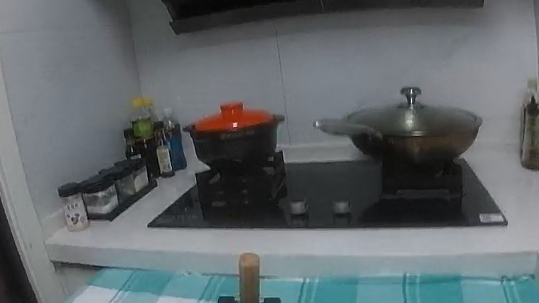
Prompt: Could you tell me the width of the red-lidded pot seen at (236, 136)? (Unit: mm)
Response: 199

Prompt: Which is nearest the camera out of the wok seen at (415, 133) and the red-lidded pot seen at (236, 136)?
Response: wok

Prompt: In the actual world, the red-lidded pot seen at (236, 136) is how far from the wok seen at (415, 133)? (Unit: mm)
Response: 391

